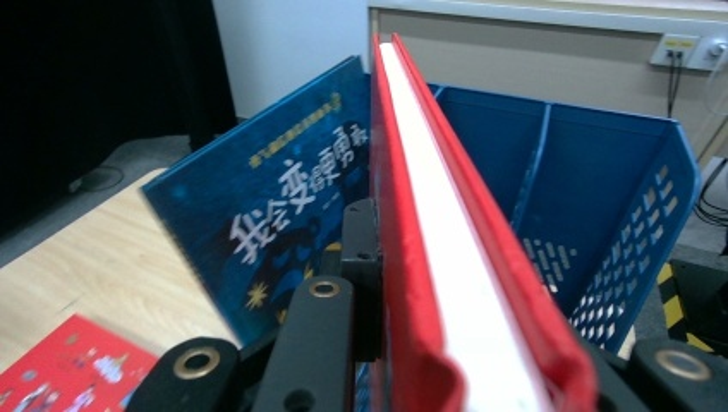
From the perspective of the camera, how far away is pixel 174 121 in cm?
170.8

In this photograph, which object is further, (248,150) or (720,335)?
(720,335)

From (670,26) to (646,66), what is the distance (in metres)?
0.115

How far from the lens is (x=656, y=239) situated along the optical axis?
0.230 meters

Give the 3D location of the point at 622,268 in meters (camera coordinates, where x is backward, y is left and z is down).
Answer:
(-0.272, -0.192, 0.046)

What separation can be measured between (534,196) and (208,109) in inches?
62.70

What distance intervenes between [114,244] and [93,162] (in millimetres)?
1313

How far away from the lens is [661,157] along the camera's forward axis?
25.7 cm

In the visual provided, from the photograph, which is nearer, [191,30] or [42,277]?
[42,277]

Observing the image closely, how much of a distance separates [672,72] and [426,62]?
76.2 centimetres

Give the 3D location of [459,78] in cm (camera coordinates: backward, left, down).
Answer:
(-139.5, -36.5, -48.4)

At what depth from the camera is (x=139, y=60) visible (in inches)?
60.08

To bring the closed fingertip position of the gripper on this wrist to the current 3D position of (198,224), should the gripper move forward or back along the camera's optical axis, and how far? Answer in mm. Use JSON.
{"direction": "forward", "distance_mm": 90}

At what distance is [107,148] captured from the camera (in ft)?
5.274

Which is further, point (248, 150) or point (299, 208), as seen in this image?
point (299, 208)

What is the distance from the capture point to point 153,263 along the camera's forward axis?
0.525 m

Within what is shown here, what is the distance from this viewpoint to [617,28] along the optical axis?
1.092 m

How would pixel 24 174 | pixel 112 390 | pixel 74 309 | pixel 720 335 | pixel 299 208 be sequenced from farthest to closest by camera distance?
pixel 24 174 > pixel 720 335 > pixel 74 309 > pixel 112 390 > pixel 299 208

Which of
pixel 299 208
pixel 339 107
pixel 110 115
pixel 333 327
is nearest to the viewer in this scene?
pixel 333 327

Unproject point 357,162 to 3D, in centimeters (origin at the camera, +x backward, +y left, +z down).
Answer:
(-33.2, 0.4, -4.0)

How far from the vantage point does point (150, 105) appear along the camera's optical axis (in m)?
1.650

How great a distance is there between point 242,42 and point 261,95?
0.254m

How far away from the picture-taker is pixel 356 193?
13.21 inches

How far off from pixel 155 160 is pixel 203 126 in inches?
15.05

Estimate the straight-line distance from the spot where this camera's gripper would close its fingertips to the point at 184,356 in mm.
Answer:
65

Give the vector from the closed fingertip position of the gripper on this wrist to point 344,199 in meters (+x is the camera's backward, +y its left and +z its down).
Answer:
(-0.208, 0.024, -0.014)

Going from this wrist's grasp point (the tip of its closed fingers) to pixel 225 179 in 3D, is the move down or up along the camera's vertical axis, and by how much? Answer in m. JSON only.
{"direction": "up", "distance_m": 0.024}
